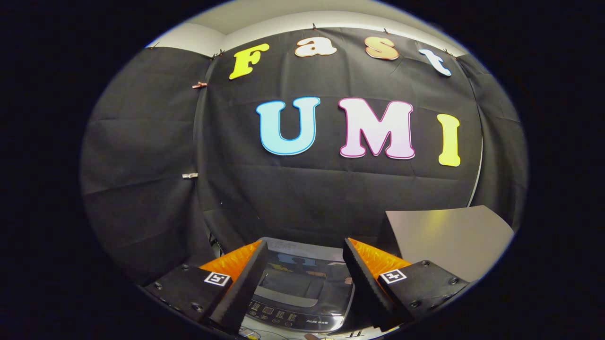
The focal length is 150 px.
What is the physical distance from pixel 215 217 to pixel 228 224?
10.3cm

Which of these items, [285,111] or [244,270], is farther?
[285,111]

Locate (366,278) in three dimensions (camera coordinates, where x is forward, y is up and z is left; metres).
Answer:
(0.075, -0.077, -0.039)

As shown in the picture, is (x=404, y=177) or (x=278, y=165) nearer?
(x=404, y=177)

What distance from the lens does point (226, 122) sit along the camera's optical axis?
75.9 centimetres

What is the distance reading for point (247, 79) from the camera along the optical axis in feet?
2.235

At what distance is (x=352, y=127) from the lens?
0.623m

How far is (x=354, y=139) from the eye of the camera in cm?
63.1

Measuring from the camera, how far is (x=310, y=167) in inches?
27.45

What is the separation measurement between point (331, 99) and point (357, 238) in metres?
0.784

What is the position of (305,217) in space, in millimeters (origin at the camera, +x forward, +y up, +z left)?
(750, -237, 6)

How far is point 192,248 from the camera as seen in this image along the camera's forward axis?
2.529ft

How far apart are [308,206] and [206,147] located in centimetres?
75.7

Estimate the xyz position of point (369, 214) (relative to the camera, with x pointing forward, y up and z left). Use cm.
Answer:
(66.7, -20.5, -29.7)

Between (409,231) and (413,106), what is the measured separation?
657 millimetres

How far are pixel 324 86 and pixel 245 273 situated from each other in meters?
0.781

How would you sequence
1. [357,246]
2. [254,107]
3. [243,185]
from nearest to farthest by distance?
[357,246] < [254,107] < [243,185]

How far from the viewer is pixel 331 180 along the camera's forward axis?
2.244ft

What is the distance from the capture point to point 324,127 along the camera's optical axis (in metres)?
0.651

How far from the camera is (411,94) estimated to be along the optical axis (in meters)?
0.506

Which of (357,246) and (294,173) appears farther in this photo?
(294,173)

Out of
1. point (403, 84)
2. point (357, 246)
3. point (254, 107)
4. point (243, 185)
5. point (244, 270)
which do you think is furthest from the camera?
point (243, 185)

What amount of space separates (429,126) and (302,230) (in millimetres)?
882
